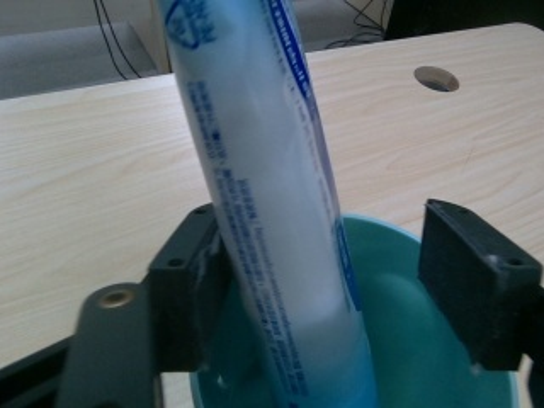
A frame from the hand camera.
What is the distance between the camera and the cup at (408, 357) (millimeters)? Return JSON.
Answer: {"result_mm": 135}
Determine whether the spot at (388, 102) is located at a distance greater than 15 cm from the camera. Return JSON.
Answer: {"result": true}
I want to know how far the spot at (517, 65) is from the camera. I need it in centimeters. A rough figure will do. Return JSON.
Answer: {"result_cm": 42}
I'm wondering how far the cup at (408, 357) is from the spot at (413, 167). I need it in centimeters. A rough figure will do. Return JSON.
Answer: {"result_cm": 19}
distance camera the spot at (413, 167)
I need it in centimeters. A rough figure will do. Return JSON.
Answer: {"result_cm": 29}
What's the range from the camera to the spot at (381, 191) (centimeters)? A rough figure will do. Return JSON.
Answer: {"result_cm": 27}
